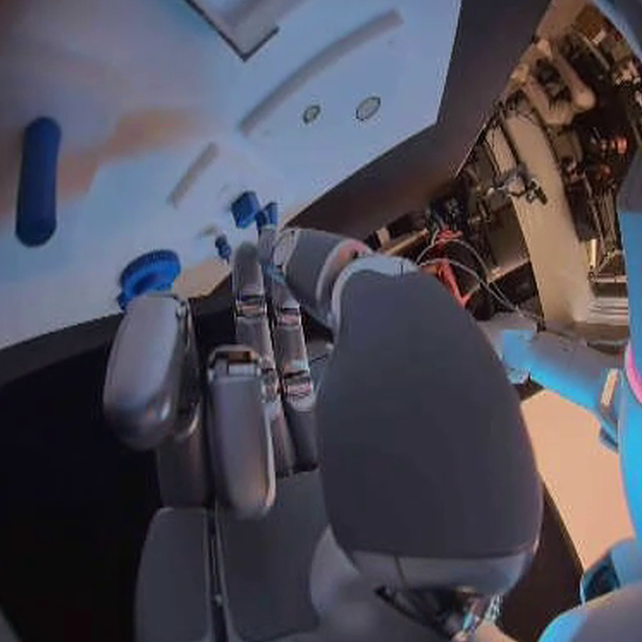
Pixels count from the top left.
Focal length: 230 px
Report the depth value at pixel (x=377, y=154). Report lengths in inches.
Roughly 9.7 inches from the viewpoint.
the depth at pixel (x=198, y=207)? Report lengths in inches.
It's roughly 6.7 inches from the lens.
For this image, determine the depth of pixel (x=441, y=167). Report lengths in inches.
Around 15.3 inches.
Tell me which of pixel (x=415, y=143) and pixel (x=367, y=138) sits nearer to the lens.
pixel (x=367, y=138)
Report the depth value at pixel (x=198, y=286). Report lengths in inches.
13.0 inches from the camera.
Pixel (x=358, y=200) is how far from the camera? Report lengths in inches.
14.6 inches from the camera.
